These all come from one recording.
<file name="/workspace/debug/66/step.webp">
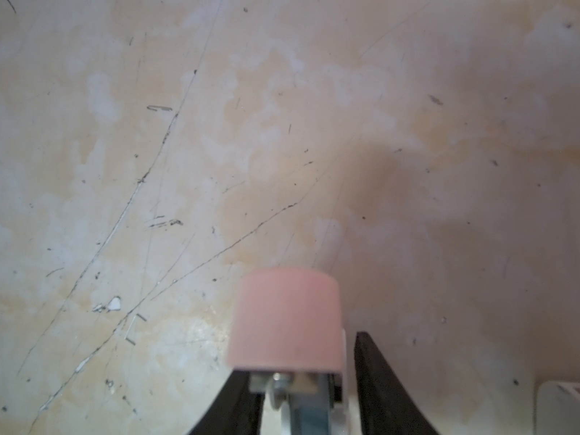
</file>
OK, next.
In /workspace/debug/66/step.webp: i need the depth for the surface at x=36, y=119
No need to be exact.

0.13m.

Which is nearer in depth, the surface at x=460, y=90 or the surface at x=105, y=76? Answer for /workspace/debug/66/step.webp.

The surface at x=460, y=90.

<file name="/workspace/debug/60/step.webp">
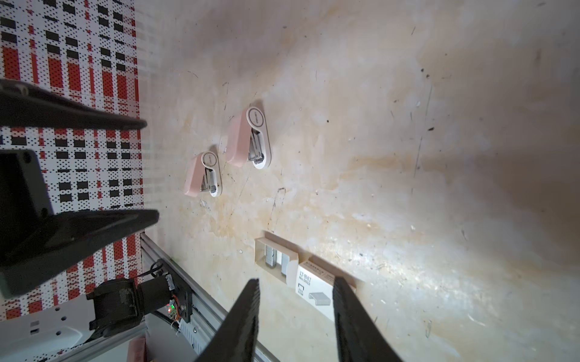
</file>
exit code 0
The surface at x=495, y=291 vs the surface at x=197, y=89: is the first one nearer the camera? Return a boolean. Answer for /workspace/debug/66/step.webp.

True

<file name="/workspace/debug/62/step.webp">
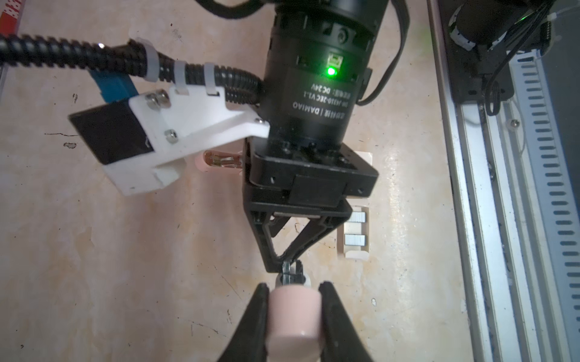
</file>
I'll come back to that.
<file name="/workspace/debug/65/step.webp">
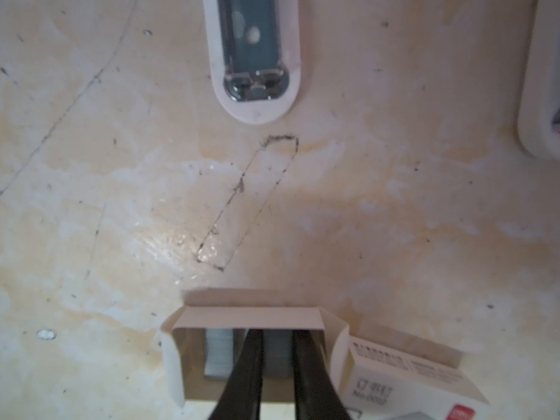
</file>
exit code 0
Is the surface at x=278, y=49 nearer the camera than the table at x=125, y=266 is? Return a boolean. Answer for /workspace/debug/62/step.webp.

True

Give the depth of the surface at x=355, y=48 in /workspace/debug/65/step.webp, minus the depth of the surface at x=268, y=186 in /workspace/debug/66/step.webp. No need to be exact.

-0.03m.

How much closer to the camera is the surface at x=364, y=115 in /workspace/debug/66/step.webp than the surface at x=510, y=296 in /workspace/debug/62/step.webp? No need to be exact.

0.14m.

